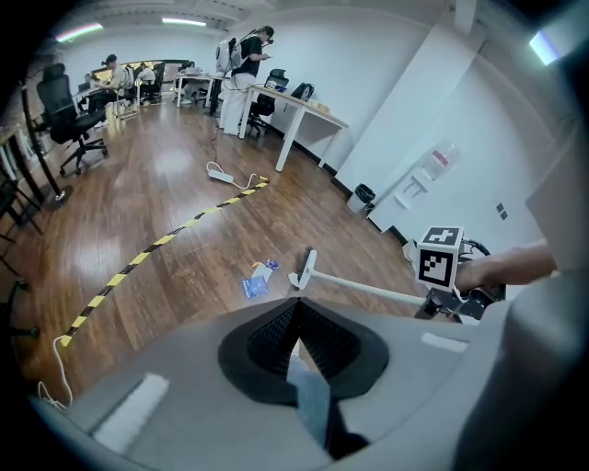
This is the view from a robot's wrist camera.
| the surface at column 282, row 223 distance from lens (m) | 1.043 |
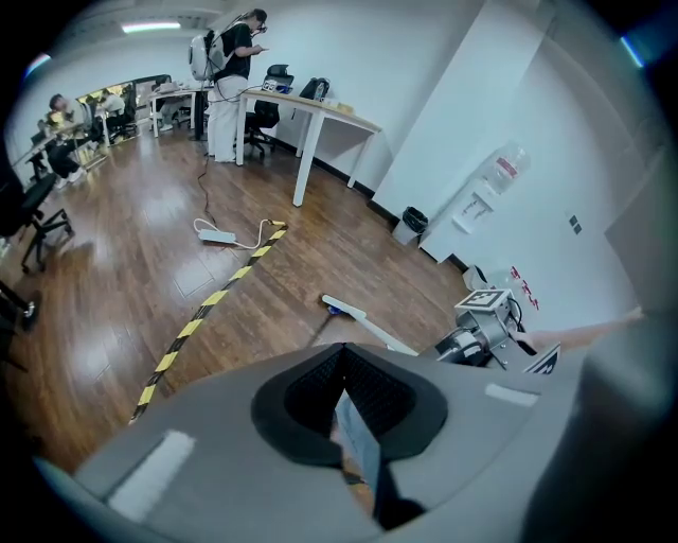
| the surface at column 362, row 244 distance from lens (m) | 1.240 |
